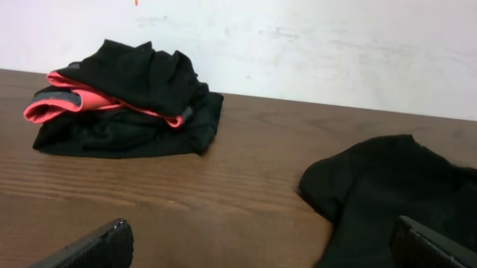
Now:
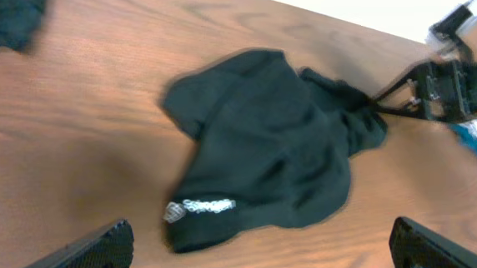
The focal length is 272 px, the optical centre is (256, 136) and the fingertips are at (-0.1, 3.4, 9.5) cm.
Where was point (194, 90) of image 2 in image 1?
[328, 170]
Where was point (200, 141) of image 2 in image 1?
[339, 219]
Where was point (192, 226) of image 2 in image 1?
out of view
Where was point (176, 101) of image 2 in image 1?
[312, 183]
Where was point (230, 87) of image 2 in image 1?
[361, 168]
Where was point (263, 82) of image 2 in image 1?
[395, 160]
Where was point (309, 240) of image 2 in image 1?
out of view
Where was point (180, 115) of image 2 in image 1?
[317, 195]
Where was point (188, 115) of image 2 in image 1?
[325, 194]
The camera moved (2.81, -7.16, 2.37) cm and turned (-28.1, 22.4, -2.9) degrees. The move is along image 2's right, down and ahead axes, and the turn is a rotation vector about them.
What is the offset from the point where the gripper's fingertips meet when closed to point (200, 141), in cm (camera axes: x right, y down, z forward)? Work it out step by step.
Same point in image 1: (339, 219)
Lens distortion: small
Corrected for the turn = (339, 219) rotated by (28.1, -22.4, 2.9) degrees = (227, 81)
Shift in y = 81 - 141 = -60 px
Pixels from centre = 81 - 136 = -55 px
Depth = (focal length * move down - pixels from centre * move ahead) / shift = (272 * (-7.16) - (-55) * 2.37) / (-60) = (-1947.52 - (-130.35)) / (-60) = -1817.17 / (-60) = 30.3 cm
Right of the camera = (x - centre x) * depth / focal length = (200 - 256) * 30.3 / 272 = -6.2 cm
Down from the camera = (y - centre y) * depth / focal length = (141 - 136) * 30.3 / 272 = 0.6 cm
From the fingertips = (right, down, depth) - fingertips = (-6.2, 0.6, 30.3) - (-0.1, 3.4, 9.5) = (-6.1, -2.8, 20.8) cm
Between the fingers? no
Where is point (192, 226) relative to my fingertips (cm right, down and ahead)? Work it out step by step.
Same point in image 1: out of view, so can't triangulate
Depth: about 25.6 cm
Right of the camera = (x - centre x) * depth / focal length = (192 - 256) * 25.6 / 272 = -6.0 cm
Down from the camera = (y - centre y) * depth / focal length = (226 - 136) * 25.6 / 272 = 8.5 cm
From the fingertips = (right, down, depth) - fingertips = (-6.0, 8.5, 25.6) - (-0.1, 3.4, 9.5) = (-5.9, 5.1, 16.1) cm
Between the fingers? no
